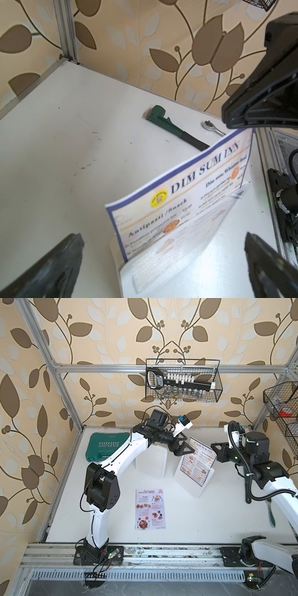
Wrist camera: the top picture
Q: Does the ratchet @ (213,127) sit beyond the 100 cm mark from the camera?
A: No
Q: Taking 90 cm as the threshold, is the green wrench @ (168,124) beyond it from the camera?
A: No
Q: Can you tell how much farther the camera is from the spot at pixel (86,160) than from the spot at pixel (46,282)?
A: 32.5 cm
